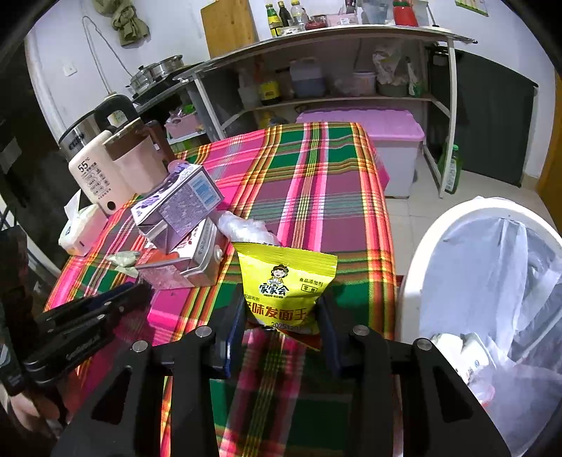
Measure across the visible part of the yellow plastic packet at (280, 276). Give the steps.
Real size ≈ 4.0 cm
Edge pixels: (273, 327), (285, 247)
Size in the image = √((285 − 273)² + (327 − 247)²) = 81 px
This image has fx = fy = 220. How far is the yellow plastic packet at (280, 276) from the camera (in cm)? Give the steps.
Depth = focal length × real size / size in the image = 220 × 4.0 / 81 = 10.9 cm
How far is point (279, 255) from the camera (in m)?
0.107
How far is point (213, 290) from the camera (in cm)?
16.5
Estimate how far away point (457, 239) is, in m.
0.146
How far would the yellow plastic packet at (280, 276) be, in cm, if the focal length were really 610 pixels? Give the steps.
Depth = focal length × real size / size in the image = 610 × 4.0 / 81 = 30.1 cm
